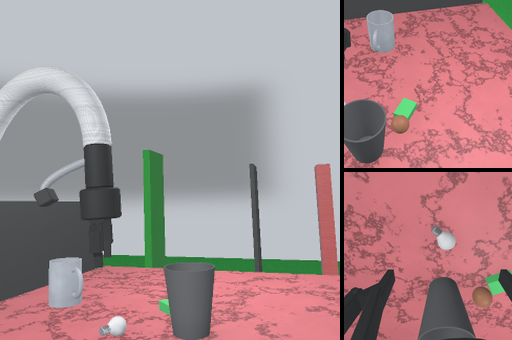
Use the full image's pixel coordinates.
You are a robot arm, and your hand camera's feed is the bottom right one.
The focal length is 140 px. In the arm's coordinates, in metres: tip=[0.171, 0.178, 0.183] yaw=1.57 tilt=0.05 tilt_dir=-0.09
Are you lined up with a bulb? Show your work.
Bulb: pixel (444, 238)
Going straight down, the gripper lands at: (441, 226)
Offset right in the picture ≈ 0.004 m
Offset up in the picture ≈ -0.011 m
Picture right, in the arm's axes = (cos(yaw), sin(yaw)) = (cos(1.57), sin(1.57)) = (0.001, 1.000)
Picture up, in the arm's axes = (-sin(yaw), cos(yaw)) = (-1.000, 0.001)
Move = offset right * picture right + offset up * picture up = 0.004 * (0.001, 1.000) + (-0.011) * (-1.000, 0.001) = (0.011, 0.004) m
Goal = tip + move = (0.171, 0.178) + (0.011, 0.004) = (0.182, 0.182) m
Length of the move = sqrt(0.011^2 + 0.004^2) = 0.012 m
Lined up (within 0.02 m)? 0.012 < 0.02, so yes
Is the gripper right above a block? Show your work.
Block: pixel (495, 284)
Going straight down, the gripper lands at: (441, 226)
Offset right in the picture ≈ 0.106 m
Offset up in the picture ≈ -0.115 m
Picture right, in the arm's axes = (cos(yaw), sin(yaw)) = (cos(1.57), sin(1.57)) = (0.001, 1.000)
Picture up, in the arm's axes = (-sin(yaw), cos(yaw)) = (-1.000, 0.001)
Move = offset right * picture right + offset up * picture up = 0.106 * (0.001, 1.000) + (-0.115) * (-1.000, 0.001) = (0.115, 0.106) m
Goal = tip + move = (0.171, 0.178) + (0.115, 0.106) = (0.286, 0.284) m
Length of the move = sqrt(0.115^2 + 0.106^2) = 0.156 m
Lined up (within 0.02 m)? 0.156 >= 0.02, so no
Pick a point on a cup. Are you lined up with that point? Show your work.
Cup: pixel (444, 313)
Going straight down, the gripper lands at: (441, 226)
Offset right in the picture ≈ 0.002 m
Offset up in the picture ≈ -0.104 m
Picture right, in the arm's axes = (cos(yaw), sin(yaw)) = (cos(1.57), sin(1.57)) = (0.001, 1.000)
Picture up, in the arm's axes = (-sin(yaw), cos(yaw)) = (-1.000, 0.001)
Move = offset right * picture right + offset up * picture up = 0.002 * (0.001, 1.000) + (-0.104) * (-1.000, 0.001) = (0.104, 0.002) m
Goal = tip + move = (0.171, 0.178) + (0.104, 0.002) = (0.275, 0.180) m
Length of the move = sqrt(0.104^2 + 0.002^2) = 0.104 m
Lined up (within 0.02 m)? 0.104 >= 0.02, so no
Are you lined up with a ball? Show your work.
Ball: pixel (482, 297)
Going straight down, the gripper lands at: (441, 226)
Offset right in the picture ≈ 0.079 m
Offset up in the picture ≈ -0.136 m
Picture right, in the arm's axes = (cos(yaw), sin(yaw)) = (cos(1.57), sin(1.57)) = (0.001, 1.000)
Picture up, in the arm's axes = (-sin(yaw), cos(yaw)) = (-1.000, 0.001)
Move = offset right * picture right + offset up * picture up = 0.079 * (0.001, 1.000) + (-0.136) * (-1.000, 0.001) = (0.136, 0.079) m
Goal = tip + move = (0.171, 0.178) + (0.136, 0.079) = (0.307, 0.257) m
Length of the move = sqrt(0.136^2 + 0.079^2) = 0.157 m
Lined up (within 0.02 m)? 0.157 >= 0.02, so no
